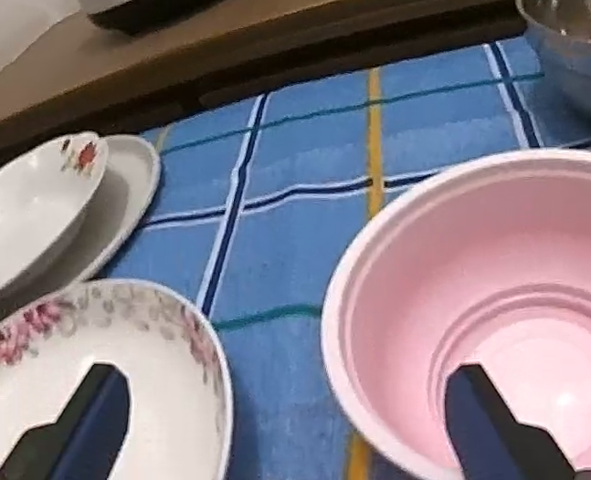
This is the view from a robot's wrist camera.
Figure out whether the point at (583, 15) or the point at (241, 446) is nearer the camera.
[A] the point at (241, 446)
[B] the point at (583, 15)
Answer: A
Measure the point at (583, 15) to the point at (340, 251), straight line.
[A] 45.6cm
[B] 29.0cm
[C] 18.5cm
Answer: C
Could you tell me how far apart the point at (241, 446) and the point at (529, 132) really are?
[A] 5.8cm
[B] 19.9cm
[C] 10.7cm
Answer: B
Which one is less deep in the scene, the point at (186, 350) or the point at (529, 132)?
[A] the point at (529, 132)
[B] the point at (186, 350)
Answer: B
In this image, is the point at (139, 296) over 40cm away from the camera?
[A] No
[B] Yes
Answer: A
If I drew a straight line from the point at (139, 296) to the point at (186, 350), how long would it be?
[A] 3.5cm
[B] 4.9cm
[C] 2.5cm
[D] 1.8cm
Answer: A
